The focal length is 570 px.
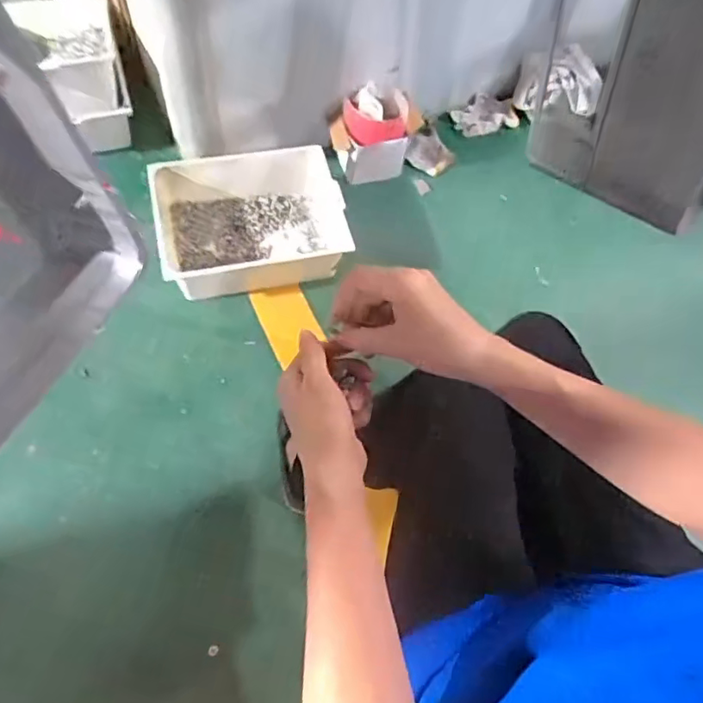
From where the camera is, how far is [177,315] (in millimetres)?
1086

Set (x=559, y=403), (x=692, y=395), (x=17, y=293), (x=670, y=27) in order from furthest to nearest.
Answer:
(x=692, y=395), (x=17, y=293), (x=670, y=27), (x=559, y=403)

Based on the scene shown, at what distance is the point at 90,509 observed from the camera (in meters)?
0.919

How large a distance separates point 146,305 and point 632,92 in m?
0.860

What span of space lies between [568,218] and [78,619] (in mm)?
1352

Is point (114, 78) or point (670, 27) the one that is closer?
point (670, 27)

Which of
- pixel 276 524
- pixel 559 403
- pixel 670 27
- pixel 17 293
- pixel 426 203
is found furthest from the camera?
pixel 426 203

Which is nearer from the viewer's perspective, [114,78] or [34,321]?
[34,321]

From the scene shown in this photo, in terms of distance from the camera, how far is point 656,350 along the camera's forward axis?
167.4 centimetres

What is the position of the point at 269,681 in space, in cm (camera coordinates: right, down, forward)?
(-12.2, 49.0, 84.5)

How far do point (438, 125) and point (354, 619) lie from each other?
128.6cm

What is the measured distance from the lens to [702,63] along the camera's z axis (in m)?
0.520

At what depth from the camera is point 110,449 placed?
3.119 ft

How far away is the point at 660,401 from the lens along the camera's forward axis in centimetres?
173.1

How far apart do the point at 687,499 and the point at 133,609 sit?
29.28 inches

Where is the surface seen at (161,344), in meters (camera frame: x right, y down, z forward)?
(-0.353, -0.014, 1.055)

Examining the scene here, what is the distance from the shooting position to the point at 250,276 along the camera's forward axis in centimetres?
110.1

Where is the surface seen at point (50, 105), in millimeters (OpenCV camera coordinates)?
(-202, -165, 380)

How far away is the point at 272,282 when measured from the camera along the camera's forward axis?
1.124 metres

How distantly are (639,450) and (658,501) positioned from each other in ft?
0.128

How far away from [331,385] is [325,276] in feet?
2.342

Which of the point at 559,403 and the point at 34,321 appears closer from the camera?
the point at 559,403

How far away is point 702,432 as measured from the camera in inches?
14.69
